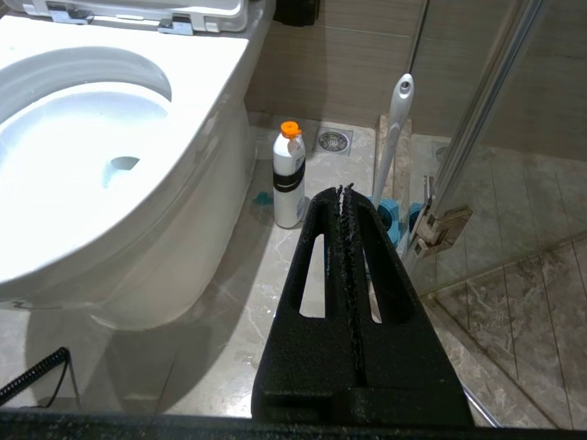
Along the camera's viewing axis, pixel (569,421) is 63cm out.
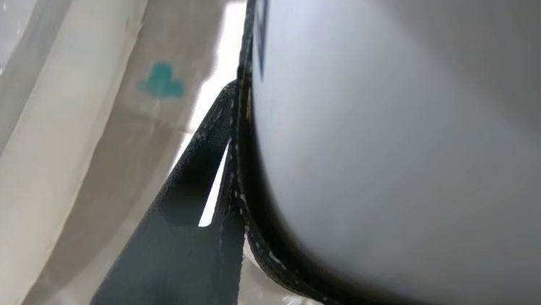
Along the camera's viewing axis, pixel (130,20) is 54cm out.
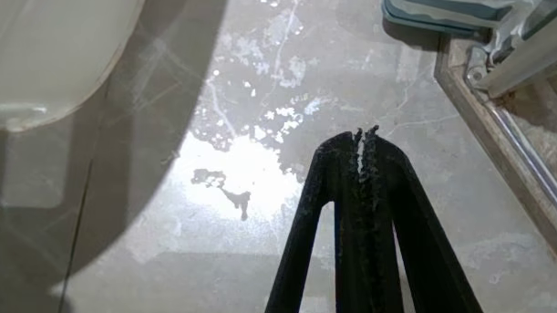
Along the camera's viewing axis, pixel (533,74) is 45cm out.
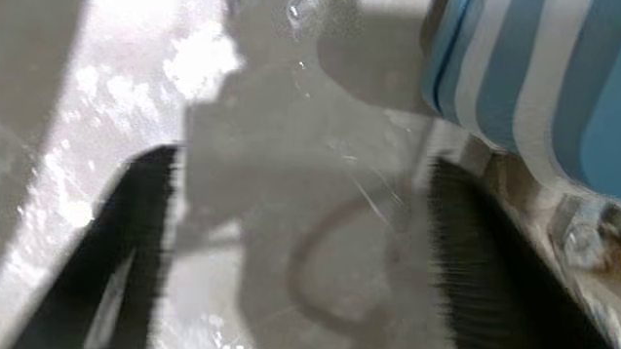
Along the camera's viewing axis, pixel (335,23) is 31cm out.
